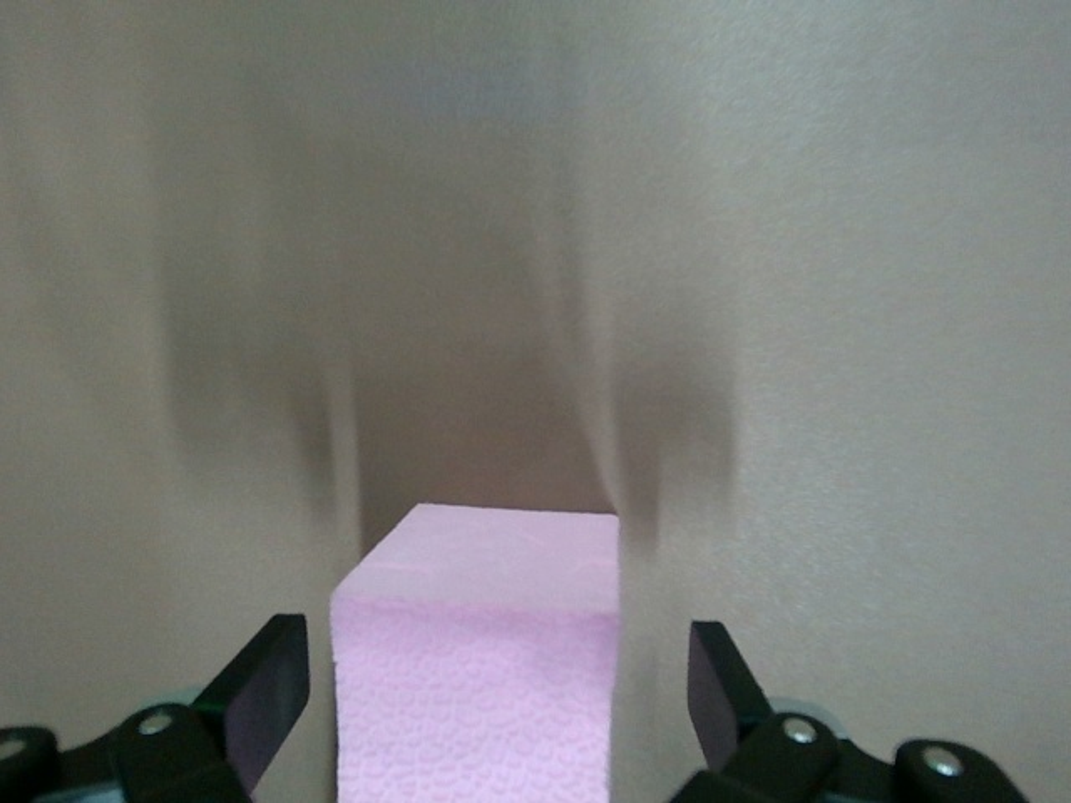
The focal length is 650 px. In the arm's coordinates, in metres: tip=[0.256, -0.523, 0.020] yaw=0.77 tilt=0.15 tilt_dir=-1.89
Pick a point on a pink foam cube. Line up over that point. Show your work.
Pink foam cube: at (476, 653)
Where the gripper would land: (500, 653)
Offset right in the image ~ 0.004 m
Offset up in the image ~ 0.021 m
Image right, in the arm's axes = (cos(yaw), sin(yaw)) = (cos(0.77), sin(0.77)) = (0.718, 0.696)
Image up, in the arm's axes = (-sin(yaw), cos(yaw)) = (-0.696, 0.718)
Move = offset right * image right + offset up * image up = 0.004 * (0.718, 0.696) + 0.021 * (-0.696, 0.718) = (-0.012, 0.018) m
New position = tip + move = (0.256, -0.523) + (-0.012, 0.018) = (0.244, -0.505) m
Distance to move = sqrt((-0.012)**2 + 0.018**2) = 0.022 m
Lined up before moving (within 0.02 m)? 0.022 >= 0.02, so no
